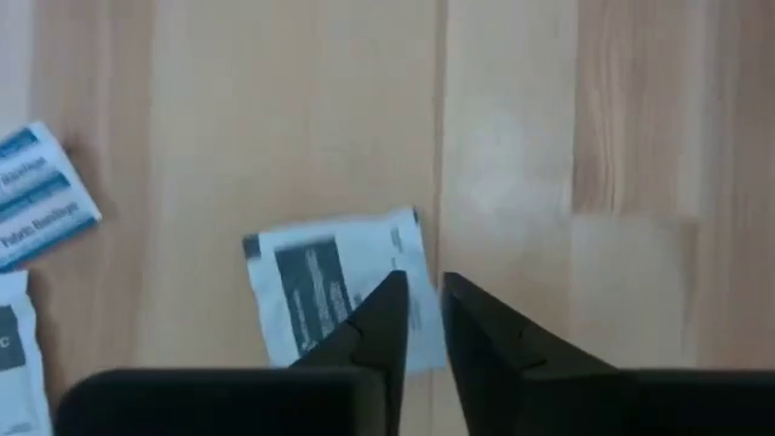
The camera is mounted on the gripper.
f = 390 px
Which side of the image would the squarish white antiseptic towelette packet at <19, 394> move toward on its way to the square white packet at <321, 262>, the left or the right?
right
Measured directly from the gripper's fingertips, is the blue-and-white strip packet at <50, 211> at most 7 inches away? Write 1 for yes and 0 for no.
1
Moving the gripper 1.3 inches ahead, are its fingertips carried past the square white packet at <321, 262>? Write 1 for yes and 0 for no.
1
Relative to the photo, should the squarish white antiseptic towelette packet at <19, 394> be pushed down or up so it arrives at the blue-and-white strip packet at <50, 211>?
up
